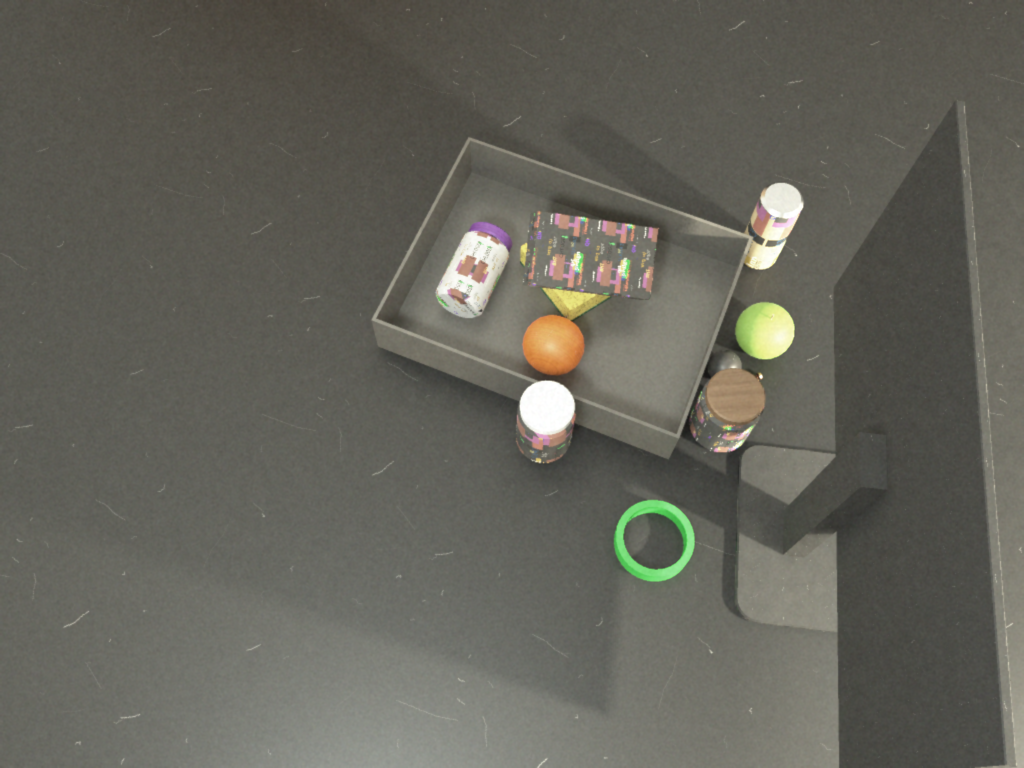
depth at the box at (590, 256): 1.2 meters
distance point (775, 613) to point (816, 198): 0.6 meters
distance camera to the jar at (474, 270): 1.2 meters
